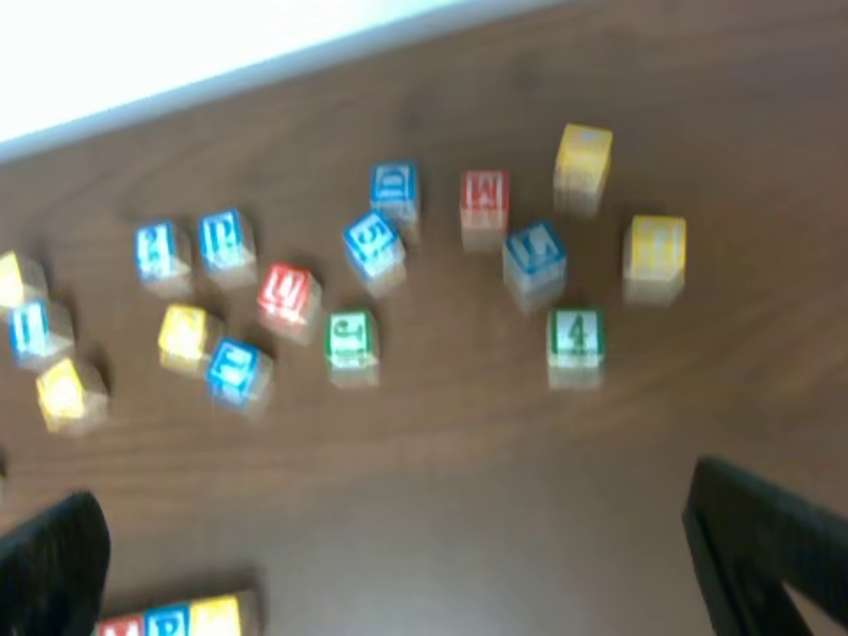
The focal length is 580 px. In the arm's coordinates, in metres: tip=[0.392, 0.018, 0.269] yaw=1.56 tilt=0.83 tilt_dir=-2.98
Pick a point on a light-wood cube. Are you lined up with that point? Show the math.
Light-wood cube: at (656, 235)
Going straight down, the gripper lands at: (465, 541)
Gap right in the picture ≈ 0.127 m
Gap up in the picture ≈ 0.172 m
Picture right, in the arm's axes = (cos(yaw), sin(yaw)) = (cos(1.56), sin(1.56)) = (0.011, 1.000)
Picture up, in the arm's axes = (-sin(yaw), cos(yaw)) = (-1.000, 0.011)
Move = gap right * picture right + gap up * picture up = 0.127 * (0.011, 1.000) + 0.172 * (-1.000, 0.011) = (-0.171, 0.129) m
Goal = tip + move = (0.392, 0.018) + (-0.171, 0.129) = (0.221, 0.147) m
Distance to move = sqrt((-0.171)^2 + 0.129^2) = 0.214 m
Lined up (within 0.02 m)? 0.214 >= 0.02, so no
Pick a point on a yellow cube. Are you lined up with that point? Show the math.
Yellow cube: at (585, 142)
Going straight down, the gripper lands at: (465, 541)
Gap right in the picture ≈ 0.094 m
Gap up in the picture ≈ 0.243 m
Picture right, in the arm's axes = (cos(yaw), sin(yaw)) = (cos(1.56), sin(1.56)) = (0.011, 1.000)
Picture up, in the arm's axes = (-sin(yaw), cos(yaw)) = (-1.000, 0.011)
Move = gap right * picture right + gap up * picture up = 0.094 * (0.011, 1.000) + 0.243 * (-1.000, 0.011) = (-0.242, 0.097) m
Goal = tip + move = (0.392, 0.018) + (-0.242, 0.097) = (0.150, 0.115) m
Distance to move = sqrt((-0.242)^2 + 0.097^2) = 0.261 m
Lined up (within 0.02 m)? 0.261 >= 0.02, so no
